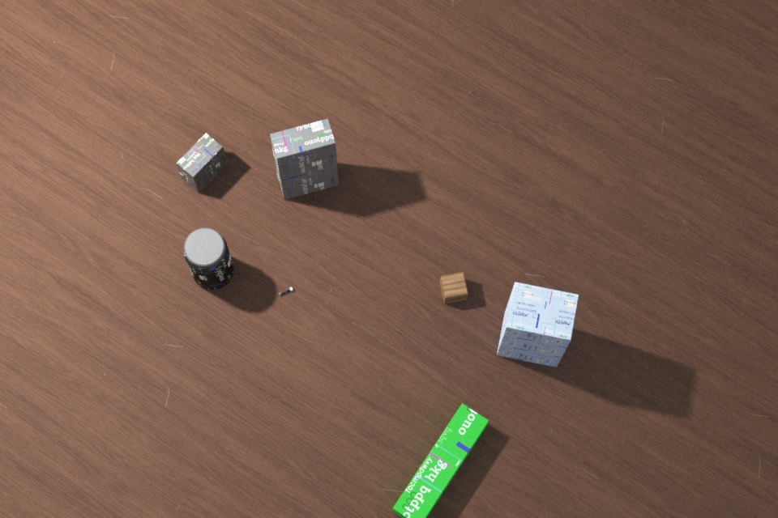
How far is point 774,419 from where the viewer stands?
6.913 ft

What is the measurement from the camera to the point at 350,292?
2158 millimetres

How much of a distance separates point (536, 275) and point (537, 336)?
7.99 inches

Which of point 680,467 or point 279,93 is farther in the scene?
point 279,93

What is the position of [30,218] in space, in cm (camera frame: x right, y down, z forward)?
(-54.5, -6.1, 218.8)

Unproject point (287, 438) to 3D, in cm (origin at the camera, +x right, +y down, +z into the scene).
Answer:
(-14.8, 26.1, 209.2)

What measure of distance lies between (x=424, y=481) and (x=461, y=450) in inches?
2.73

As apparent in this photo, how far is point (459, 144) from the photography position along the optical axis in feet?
7.319

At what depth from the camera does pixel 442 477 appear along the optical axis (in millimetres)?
2039

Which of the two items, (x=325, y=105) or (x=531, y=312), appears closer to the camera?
(x=531, y=312)

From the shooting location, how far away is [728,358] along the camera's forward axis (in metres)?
2.133

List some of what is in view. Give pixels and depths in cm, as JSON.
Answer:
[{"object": "box", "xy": [537, 324], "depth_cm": 197.4}]

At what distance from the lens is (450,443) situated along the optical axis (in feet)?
6.739

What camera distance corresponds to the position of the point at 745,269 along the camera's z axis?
217.5 cm

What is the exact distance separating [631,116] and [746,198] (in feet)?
0.713

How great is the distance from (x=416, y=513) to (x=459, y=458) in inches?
3.91

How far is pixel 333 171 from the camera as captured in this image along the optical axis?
2149 mm
